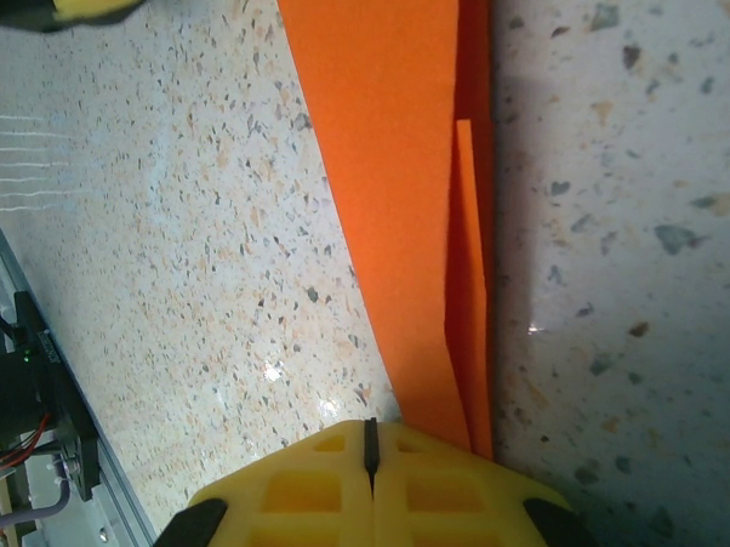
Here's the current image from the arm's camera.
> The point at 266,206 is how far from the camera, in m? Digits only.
0.114
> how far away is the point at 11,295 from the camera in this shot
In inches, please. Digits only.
19.6
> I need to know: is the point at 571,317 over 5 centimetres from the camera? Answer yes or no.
Yes.
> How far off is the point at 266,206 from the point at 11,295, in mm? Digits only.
521
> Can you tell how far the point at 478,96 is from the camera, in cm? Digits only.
6.5
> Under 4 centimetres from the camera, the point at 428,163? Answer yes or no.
No.
